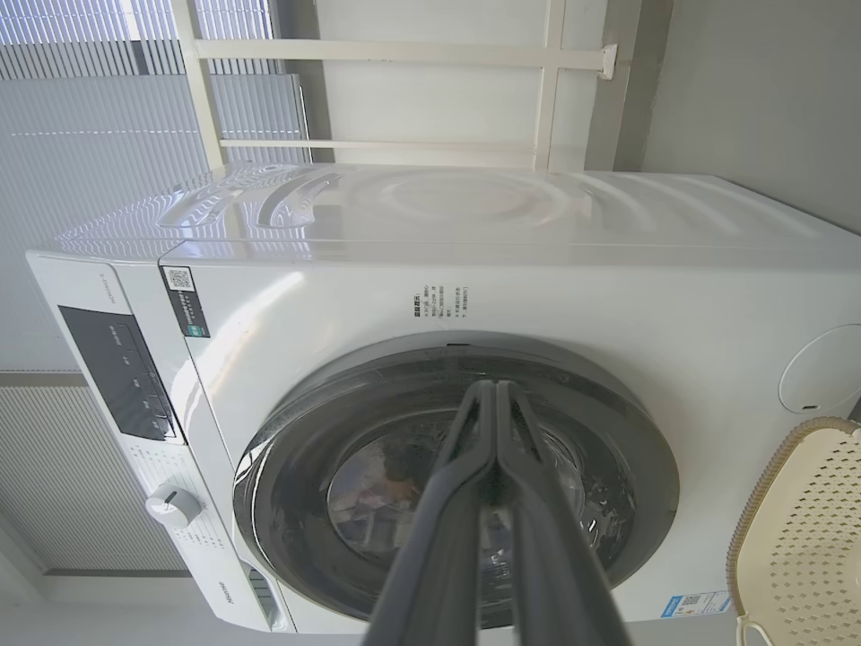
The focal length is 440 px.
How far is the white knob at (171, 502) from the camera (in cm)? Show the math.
True size ≈ 5.2 cm
Opposite edges: (156, 489), (191, 521)
Size in the image = √((191 − 156)² + (521 − 489)²) = 47 px
Depth = focal length × true size / size in the image = 440 × 5.2 / 47 = 48.7 cm
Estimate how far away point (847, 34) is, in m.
0.467
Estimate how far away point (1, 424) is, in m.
1.317
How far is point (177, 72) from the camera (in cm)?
94.5
